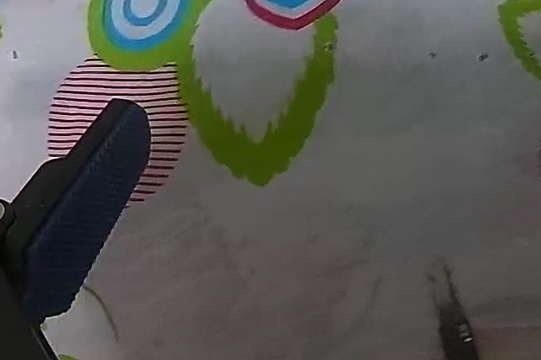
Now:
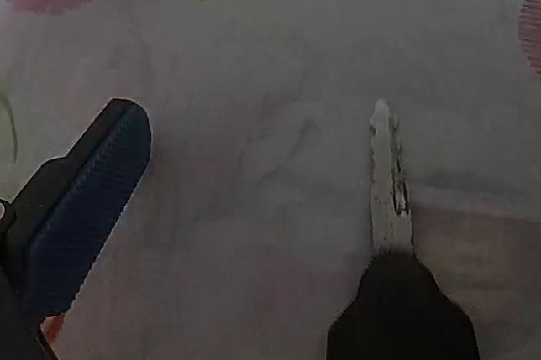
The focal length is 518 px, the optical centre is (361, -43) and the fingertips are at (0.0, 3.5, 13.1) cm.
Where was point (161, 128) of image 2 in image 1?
[249, 301]
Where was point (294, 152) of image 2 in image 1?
[370, 305]
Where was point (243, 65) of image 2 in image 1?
[310, 239]
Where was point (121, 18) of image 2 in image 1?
[186, 207]
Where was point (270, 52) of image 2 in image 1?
[331, 226]
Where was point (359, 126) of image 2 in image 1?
[420, 276]
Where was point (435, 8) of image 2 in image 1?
[466, 167]
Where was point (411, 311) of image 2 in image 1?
out of view
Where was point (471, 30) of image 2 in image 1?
[500, 181]
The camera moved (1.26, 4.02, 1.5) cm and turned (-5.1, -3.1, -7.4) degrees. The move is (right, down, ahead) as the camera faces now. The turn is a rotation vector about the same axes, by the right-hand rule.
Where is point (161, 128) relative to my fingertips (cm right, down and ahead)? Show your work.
Match in image 1: (249, 301)
Lens distortion: too large to triangulate
Depth ≈ 11.5 cm
Right of the camera ≈ -4.9 cm
Down from the camera ≈ 4.2 cm
From the fingertips = (right, down, depth) - fingertips = (-4.9, 4.2, 11.5) - (0.0, 3.5, 13.1) = (-4.9, 0.7, -1.6) cm
Between the fingers? maybe
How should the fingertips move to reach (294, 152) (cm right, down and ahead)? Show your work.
Match in image 1: (370, 305)
Lens distortion: too large to triangulate
Depth ≈ 11.2 cm
Right of the camera ≈ -1.5 cm
Down from the camera ≈ 4.5 cm
From the fingertips = (right, down, depth) - fingertips = (-1.5, 4.5, 11.2) - (0.0, 3.5, 13.1) = (-1.5, 1.0, -1.9) cm
Between the fingers? yes
